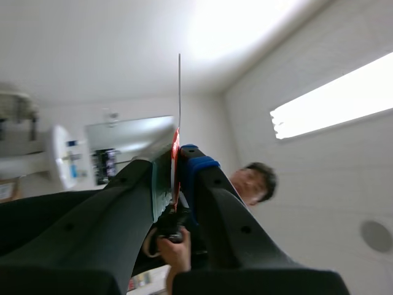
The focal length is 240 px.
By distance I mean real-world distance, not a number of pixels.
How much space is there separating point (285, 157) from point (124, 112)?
1634 mm

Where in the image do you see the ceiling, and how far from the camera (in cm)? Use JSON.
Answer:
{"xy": [92, 36], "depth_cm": 139.7}

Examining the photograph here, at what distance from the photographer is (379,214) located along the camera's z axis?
1.396 meters

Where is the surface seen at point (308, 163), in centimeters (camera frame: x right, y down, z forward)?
(82.8, 13.1, 183.2)

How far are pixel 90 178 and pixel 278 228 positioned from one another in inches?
73.93

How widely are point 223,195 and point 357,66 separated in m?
1.664

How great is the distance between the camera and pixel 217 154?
2.726 metres

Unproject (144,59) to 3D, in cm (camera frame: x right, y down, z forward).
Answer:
(-41.5, -63.8, 176.2)

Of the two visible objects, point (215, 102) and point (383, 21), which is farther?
point (215, 102)

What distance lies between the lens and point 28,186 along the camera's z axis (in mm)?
1999

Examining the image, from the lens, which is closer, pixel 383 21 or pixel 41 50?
pixel 383 21

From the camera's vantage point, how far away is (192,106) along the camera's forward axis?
2702 millimetres

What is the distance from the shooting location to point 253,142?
2.447 metres

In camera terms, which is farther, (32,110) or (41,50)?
(32,110)

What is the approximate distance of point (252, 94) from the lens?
7.674 ft

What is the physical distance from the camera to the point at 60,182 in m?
1.899

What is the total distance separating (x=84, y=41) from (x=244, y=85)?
5.004 feet

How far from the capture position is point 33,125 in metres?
2.152
